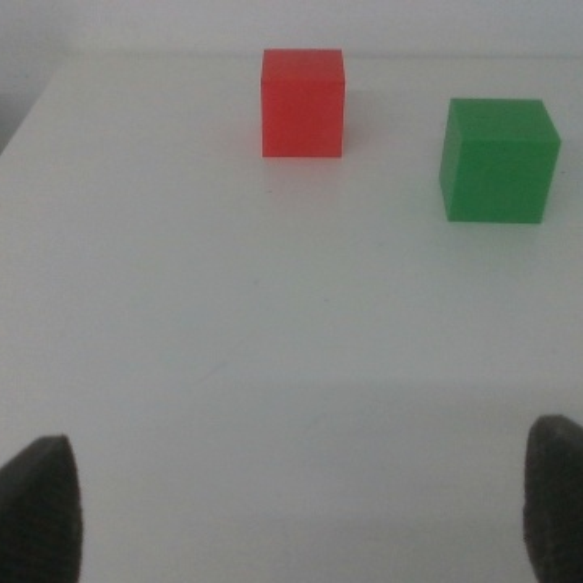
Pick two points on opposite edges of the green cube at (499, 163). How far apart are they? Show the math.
Real size ≈ 6.7 cm
Endpoints: (498, 220), (502, 99)
Size in the image = sqrt((502 - 498)^2 + (220 - 99)^2) = 121 px
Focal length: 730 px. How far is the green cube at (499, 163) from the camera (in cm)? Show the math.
Depth = focal length * real size / size in the image = 730 * 6.7 / 121 = 40.4 cm
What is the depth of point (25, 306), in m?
0.354
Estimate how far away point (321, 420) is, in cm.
29.5
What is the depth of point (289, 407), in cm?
30.1
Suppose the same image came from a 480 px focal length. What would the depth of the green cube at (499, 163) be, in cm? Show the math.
Depth = focal length * real size / size in the image = 480 * 6.7 / 121 = 26.6 cm
